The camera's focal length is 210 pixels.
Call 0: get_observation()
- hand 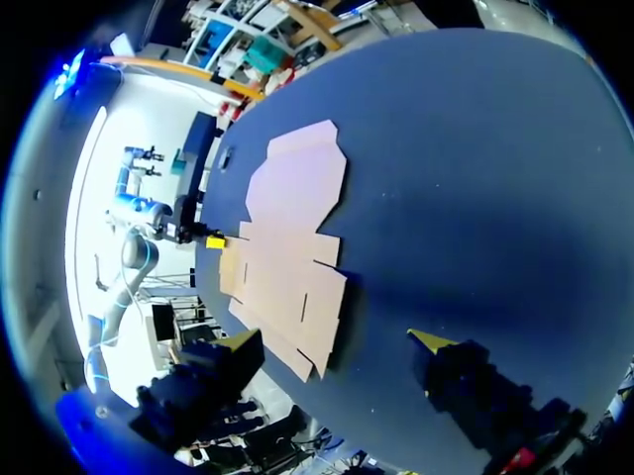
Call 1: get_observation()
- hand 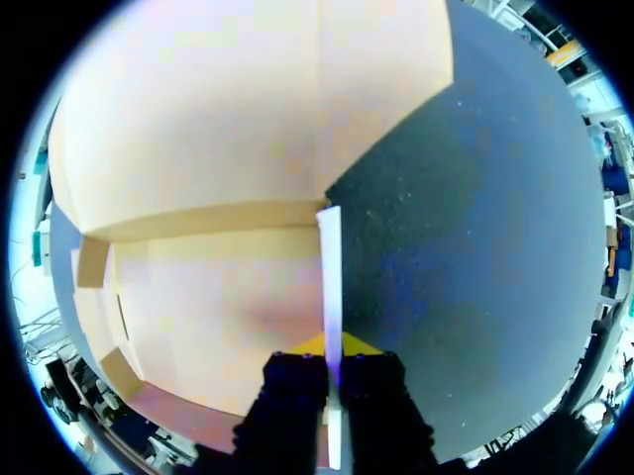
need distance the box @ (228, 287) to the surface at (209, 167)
Around 2.8 in, point to point.
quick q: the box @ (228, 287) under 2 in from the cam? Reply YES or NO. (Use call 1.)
NO
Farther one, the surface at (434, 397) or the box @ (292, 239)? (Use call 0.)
That's the box @ (292, 239).
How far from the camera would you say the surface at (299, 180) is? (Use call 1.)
About 4.0 in from the camera.
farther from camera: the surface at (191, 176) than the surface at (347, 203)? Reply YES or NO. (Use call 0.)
YES
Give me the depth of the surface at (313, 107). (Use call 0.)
Approximately 12.6 in.
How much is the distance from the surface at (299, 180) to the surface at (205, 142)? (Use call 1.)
Close to 2.7 in.
